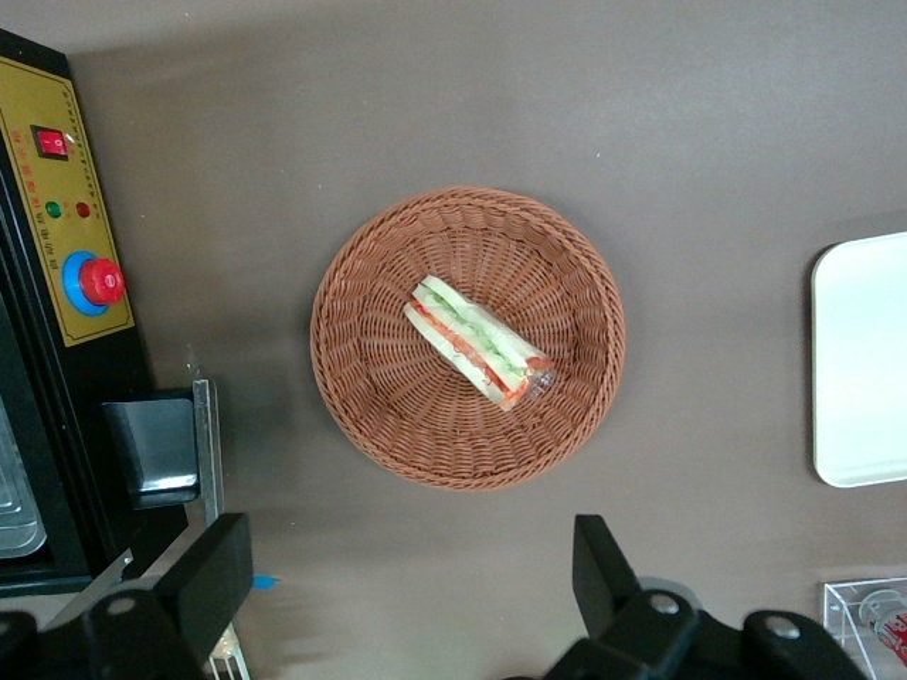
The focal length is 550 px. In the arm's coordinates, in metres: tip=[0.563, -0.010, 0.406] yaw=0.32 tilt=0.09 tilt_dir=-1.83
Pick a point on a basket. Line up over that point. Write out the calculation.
Basket: at (496, 244)
Going straight down, the gripper lands at: (459, 314)
Offset right in the picture ~ 0.034 m
Offset up in the picture ~ 0.059 m
Picture right, in the arm's axes = (cos(yaw), sin(yaw)) = (cos(0.32), sin(0.32)) = (0.949, 0.315)
Picture up, in the arm's axes = (-sin(yaw), cos(yaw)) = (-0.315, 0.949)
Move = offset right * picture right + offset up * picture up = 0.034 * (0.949, 0.315) + 0.059 * (-0.315, 0.949) = (0.014, 0.067) m
Goal = tip + move = (0.563, -0.010) + (0.014, 0.067) = (0.577, 0.057) m
Length of the move = sqrt(0.014**2 + 0.067**2) = 0.068 m
Already lined up (within 0.02 m)? 0.068 >= 0.02, so no
